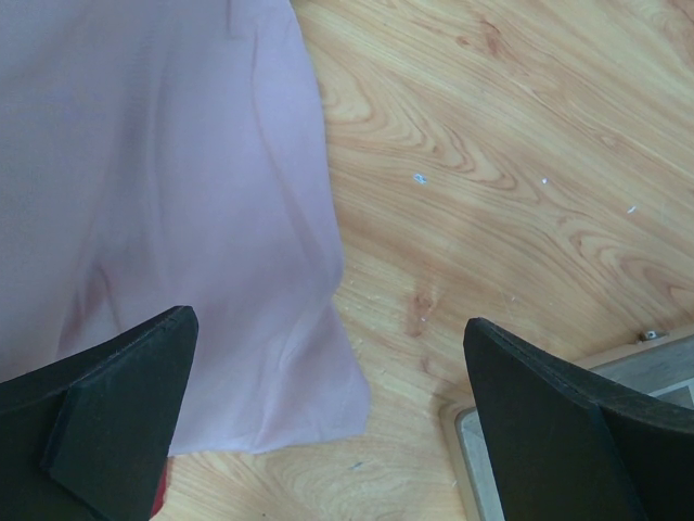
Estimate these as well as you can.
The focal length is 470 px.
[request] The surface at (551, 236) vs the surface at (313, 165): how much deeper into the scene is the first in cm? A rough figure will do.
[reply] 7
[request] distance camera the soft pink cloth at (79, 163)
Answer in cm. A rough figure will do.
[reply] 15
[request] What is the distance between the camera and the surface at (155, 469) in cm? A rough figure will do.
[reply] 12
